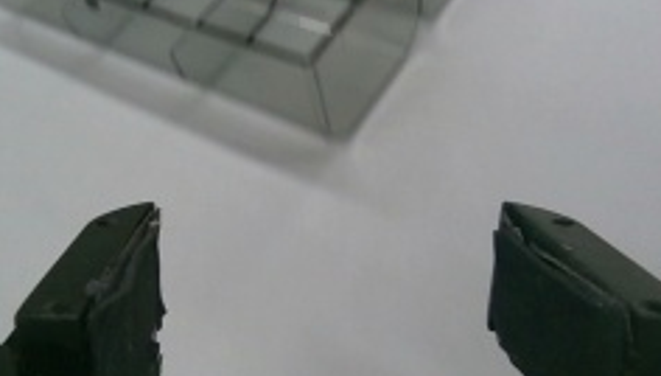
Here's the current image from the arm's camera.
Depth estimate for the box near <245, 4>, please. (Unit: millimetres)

about 249 millimetres

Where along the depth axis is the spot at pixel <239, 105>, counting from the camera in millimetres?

about 223 millimetres

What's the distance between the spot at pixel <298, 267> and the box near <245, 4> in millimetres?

about 122 millimetres

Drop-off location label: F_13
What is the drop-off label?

F_13

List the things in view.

Gripper fingers, clear divided container, pale surface

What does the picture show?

Two dark gripper fingers are spread over a plain, pale surface, with part of a clear, divided container at the top.

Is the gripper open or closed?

Open

